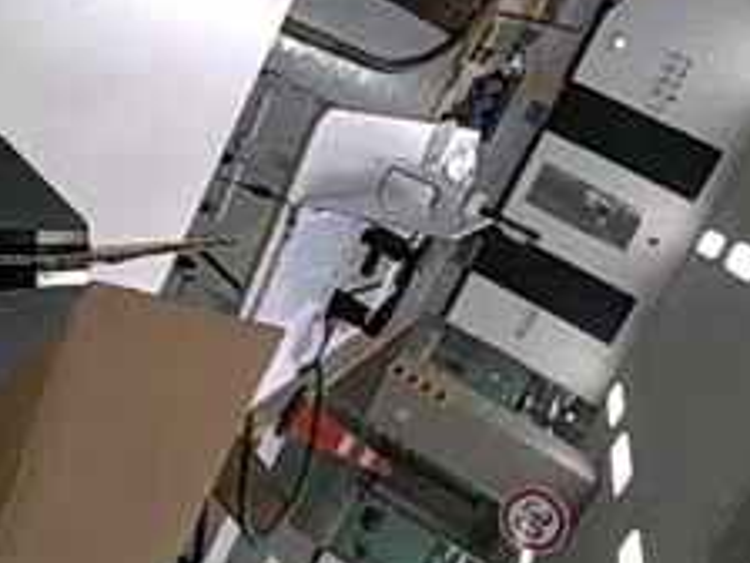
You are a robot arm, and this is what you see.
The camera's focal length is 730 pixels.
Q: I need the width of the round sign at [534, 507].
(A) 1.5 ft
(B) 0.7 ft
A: (A)
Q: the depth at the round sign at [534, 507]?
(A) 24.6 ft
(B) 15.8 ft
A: (B)
